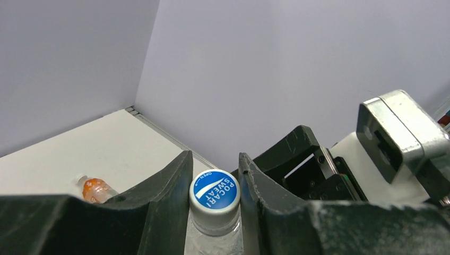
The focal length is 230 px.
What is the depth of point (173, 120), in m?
1.06
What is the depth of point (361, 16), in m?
0.68
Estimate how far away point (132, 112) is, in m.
1.08
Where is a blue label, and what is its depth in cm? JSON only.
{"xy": [214, 186], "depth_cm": 13.1}
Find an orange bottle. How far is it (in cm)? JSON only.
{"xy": [98, 191], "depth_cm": 63.4}
